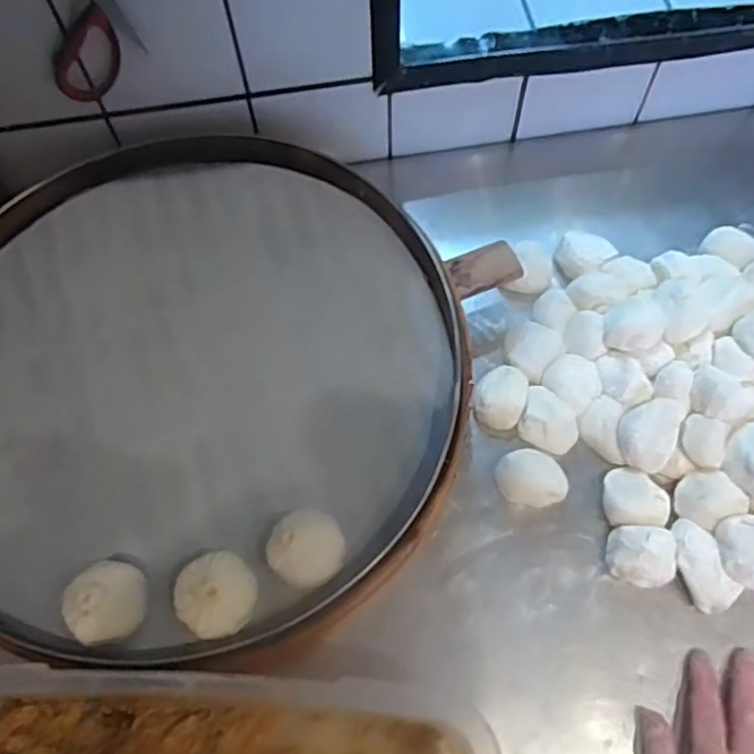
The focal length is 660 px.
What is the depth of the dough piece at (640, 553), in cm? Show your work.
Edge pixels: (604, 557), (676, 557)
Physical span ≈ 6.1 cm
Span in pixels = 676 - 604 = 72 px
Depth = focal length · physical span / span in pixels = 660 · 6.1 / 72 = 55.9 cm
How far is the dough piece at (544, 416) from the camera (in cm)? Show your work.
Edge pixels: (522, 414), (578, 438)
Physical span ≈ 5.8 cm
Span in pixels = √((578 - 522)² + (438 - 414)²) = 61 px
Depth = focal length · physical span / span in pixels = 660 · 5.8 / 61 = 62.8 cm
